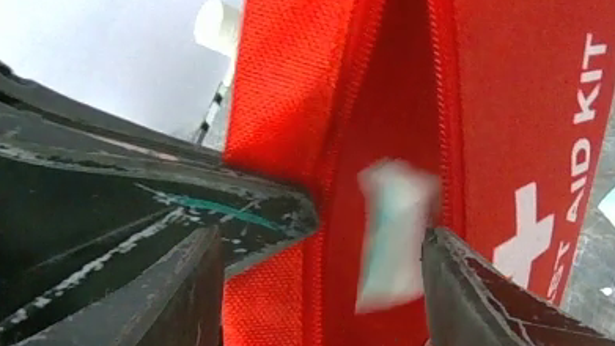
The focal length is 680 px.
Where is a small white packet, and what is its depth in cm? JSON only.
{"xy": [398, 189], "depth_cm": 17.4}
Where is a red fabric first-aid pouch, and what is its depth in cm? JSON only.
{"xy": [436, 3], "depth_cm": 14.9}
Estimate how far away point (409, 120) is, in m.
0.17
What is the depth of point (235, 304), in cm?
18.2
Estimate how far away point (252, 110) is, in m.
0.16
